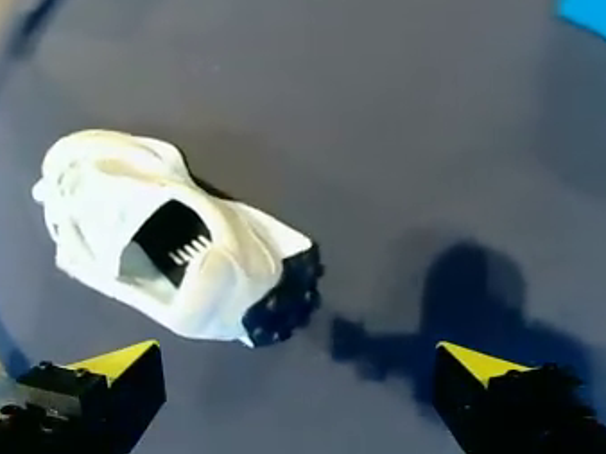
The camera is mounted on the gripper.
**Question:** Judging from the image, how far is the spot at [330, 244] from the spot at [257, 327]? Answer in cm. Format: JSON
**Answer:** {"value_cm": 8.1}

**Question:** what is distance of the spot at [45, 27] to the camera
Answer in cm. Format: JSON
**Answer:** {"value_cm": 45.4}

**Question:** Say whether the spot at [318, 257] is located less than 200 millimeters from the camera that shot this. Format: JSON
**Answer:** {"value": false}

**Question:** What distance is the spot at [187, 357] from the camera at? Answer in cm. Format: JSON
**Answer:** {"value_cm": 30.5}

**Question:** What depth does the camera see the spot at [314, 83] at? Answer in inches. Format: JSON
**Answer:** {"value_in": 11.5}

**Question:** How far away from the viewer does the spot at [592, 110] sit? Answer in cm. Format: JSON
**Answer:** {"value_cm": 22.1}

